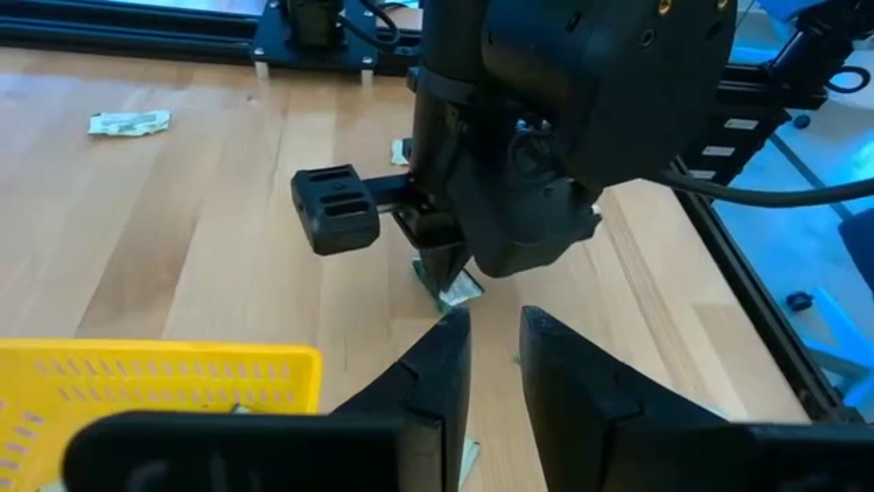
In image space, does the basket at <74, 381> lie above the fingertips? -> No
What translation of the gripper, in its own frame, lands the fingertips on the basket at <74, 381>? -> Left 19.3 cm / down 8.1 cm / forward 8.5 cm
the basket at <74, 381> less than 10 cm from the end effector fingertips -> No
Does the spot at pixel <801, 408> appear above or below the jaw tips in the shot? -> Below
